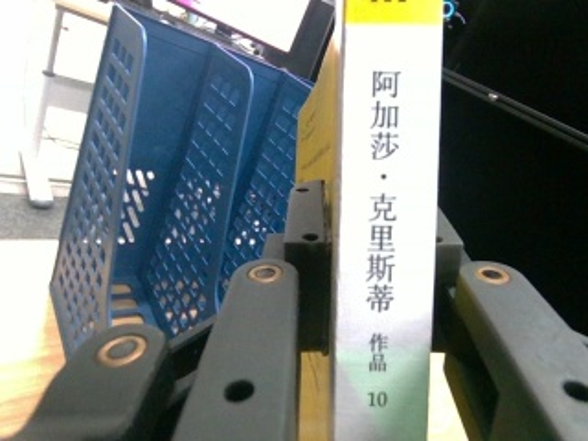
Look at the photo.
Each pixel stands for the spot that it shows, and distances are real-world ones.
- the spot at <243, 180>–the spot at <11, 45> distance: 1.55 m.
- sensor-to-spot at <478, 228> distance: 1.27 m.
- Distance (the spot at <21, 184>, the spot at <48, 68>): 0.44 m.
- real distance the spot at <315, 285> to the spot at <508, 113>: 1.35 m.
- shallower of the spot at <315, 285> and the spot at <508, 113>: The spot at <315, 285>.
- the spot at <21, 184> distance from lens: 1.56 m.
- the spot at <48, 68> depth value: 1.53 m.
